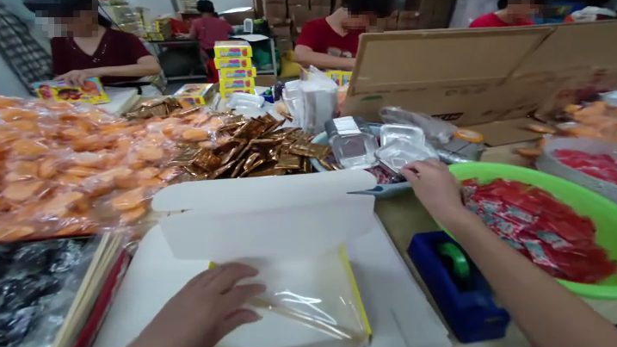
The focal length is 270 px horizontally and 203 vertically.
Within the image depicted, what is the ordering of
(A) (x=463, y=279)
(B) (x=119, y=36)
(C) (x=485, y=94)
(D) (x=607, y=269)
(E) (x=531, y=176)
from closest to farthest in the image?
1. (A) (x=463, y=279)
2. (D) (x=607, y=269)
3. (E) (x=531, y=176)
4. (C) (x=485, y=94)
5. (B) (x=119, y=36)

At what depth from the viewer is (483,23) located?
4.288 ft

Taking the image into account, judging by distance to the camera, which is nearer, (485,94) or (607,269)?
(607,269)

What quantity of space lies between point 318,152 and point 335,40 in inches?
37.89

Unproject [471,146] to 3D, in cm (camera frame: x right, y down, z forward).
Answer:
(39.4, -8.9, 64.7)

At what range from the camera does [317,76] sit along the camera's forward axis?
678 mm

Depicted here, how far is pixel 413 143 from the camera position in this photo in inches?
24.49

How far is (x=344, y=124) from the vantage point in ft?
1.956

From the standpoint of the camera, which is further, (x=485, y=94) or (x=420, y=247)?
(x=485, y=94)

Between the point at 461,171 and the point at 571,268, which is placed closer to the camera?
the point at 571,268

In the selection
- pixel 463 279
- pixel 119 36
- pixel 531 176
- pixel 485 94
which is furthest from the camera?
pixel 119 36

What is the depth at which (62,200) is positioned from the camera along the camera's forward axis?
53.5 centimetres

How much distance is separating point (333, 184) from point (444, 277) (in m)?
0.250

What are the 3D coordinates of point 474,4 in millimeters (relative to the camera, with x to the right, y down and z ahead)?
(4036, -5311, 5330)

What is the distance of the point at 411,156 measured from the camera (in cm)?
61.4

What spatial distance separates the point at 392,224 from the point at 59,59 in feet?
5.387

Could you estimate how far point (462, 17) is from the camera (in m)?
6.478

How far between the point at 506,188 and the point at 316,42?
3.514 ft

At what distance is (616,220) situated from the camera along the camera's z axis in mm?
471

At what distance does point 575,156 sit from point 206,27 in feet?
9.955

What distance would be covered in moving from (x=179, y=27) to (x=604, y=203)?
13.693 feet

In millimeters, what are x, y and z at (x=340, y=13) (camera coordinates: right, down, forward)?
(155, -985, 1062)

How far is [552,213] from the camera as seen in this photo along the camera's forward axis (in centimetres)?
52.7
